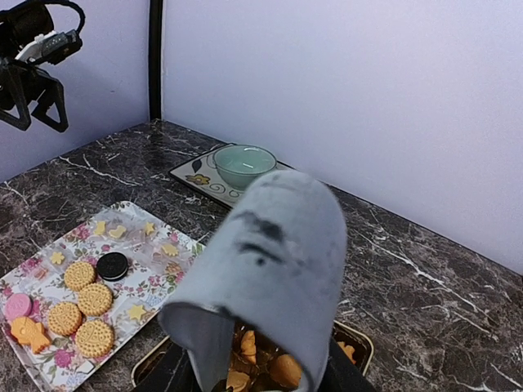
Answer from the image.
To centre the round cookie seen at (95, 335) in the photo, should the camera be panned right or left?
left
Panning which way, right or left, would carry the round cookie out of view before it ever reaches the centre?
right
